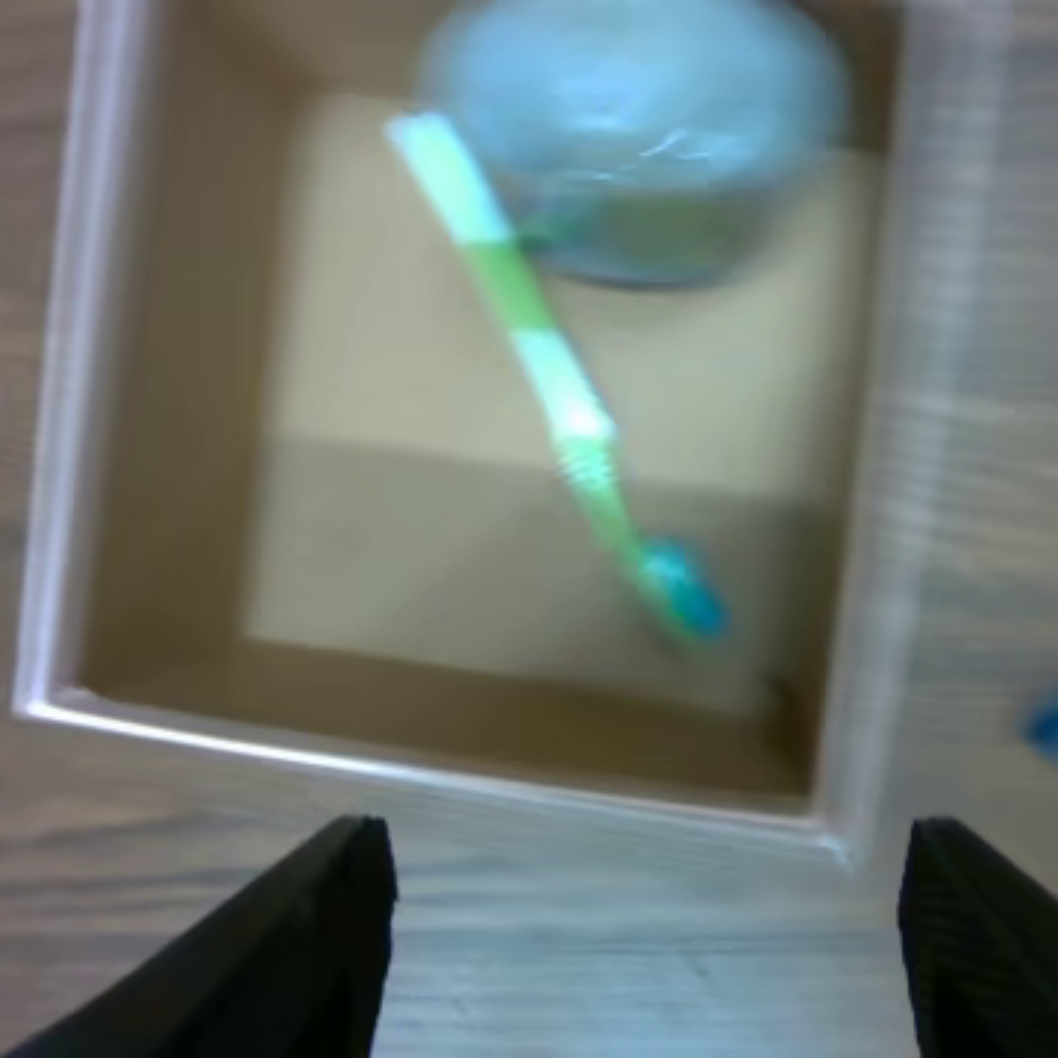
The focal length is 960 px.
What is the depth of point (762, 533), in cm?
30.4
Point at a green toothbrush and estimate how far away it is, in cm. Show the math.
Pixel: (659, 571)
Opposite edges: (406, 119), (698, 639)
Size in pixels = √((698 - 406)² + (639 - 119)²) = 596 px
Real size ≈ 19.2 cm
Depth = focal length · real size / size in pixels = 960 · 19.2 / 596 = 30.9 cm
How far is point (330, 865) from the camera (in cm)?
8.0
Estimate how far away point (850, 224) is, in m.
0.300
